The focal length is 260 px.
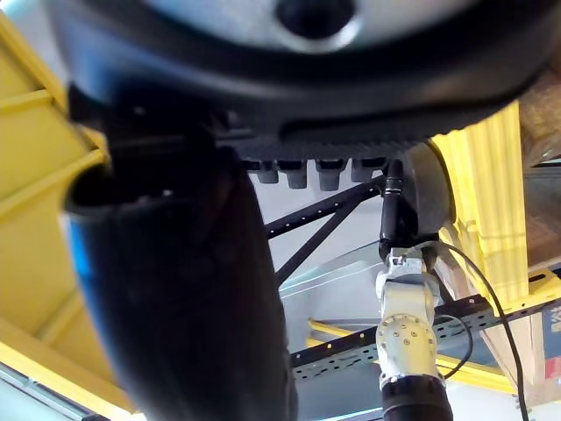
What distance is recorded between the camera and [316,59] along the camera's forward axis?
0.134 feet

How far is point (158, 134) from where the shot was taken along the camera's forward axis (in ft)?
0.154

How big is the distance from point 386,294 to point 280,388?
0.345m

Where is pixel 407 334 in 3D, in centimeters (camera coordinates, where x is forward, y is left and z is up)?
(34.2, -15.6, -15.4)

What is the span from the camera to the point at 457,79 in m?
0.043

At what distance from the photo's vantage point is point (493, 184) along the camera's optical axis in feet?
0.754

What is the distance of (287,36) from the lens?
0.131ft

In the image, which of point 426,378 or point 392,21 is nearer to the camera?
point 392,21

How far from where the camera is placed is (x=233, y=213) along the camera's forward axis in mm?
49

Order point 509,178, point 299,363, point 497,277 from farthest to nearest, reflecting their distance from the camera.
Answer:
point 299,363
point 497,277
point 509,178

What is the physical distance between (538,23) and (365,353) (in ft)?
1.818

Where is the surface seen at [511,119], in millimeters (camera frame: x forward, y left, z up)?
(191, -163, 69)

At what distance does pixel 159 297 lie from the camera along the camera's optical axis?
0.044m

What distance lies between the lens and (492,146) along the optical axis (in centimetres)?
20.6

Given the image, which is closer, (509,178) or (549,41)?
(549,41)

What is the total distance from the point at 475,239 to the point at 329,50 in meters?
0.330

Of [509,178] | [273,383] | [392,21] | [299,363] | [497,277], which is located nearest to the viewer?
[392,21]

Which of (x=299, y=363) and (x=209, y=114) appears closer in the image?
(x=209, y=114)

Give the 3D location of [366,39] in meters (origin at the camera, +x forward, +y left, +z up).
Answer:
(0.039, -0.012, 0.026)

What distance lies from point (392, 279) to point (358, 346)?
7.75 inches

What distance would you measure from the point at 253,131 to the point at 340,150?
0.070 ft

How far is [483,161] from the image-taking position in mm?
216

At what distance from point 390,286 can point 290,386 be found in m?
0.339
